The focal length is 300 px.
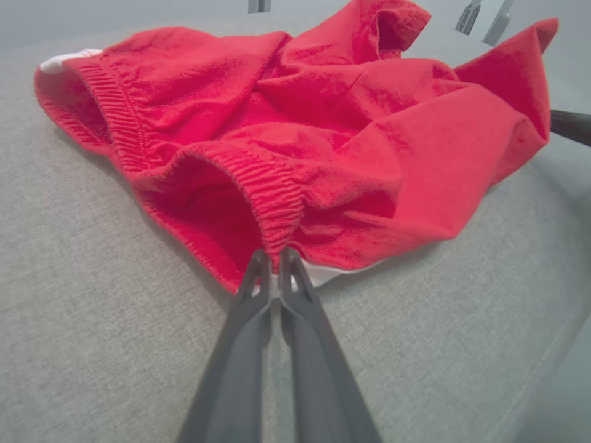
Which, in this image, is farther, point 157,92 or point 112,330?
point 157,92

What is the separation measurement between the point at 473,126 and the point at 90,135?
0.728 feet

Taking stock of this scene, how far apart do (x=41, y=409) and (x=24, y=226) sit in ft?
0.280

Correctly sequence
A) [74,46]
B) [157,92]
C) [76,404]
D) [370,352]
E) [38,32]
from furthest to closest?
[38,32], [74,46], [157,92], [370,352], [76,404]

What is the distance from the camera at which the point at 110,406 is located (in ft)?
0.340

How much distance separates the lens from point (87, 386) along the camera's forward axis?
0.105 m

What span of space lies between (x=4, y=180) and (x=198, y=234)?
0.114 m

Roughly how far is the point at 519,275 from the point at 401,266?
0.273ft

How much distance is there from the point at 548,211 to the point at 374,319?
7.50 inches

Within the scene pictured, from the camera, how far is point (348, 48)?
0.787 ft

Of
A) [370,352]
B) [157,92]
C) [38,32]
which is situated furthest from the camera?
[38,32]

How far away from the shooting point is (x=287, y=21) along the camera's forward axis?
0.402 m

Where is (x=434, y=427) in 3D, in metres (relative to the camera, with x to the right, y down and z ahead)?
(0.062, 0.092, 0.131)

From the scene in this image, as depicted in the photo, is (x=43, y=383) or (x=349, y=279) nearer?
(x=43, y=383)

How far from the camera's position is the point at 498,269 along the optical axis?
190 mm

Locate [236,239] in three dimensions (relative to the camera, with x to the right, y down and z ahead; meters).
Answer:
(-0.028, 0.009, 0.140)

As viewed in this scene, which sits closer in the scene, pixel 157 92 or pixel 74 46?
pixel 157 92

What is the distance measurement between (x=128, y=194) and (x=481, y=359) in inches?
8.03

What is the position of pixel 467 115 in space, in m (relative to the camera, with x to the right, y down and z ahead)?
(0.102, -0.062, 0.184)

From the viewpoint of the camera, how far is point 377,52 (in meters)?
0.239

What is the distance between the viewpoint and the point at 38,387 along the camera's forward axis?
0.100 metres

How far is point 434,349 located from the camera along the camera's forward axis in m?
0.151

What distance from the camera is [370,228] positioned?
143 mm
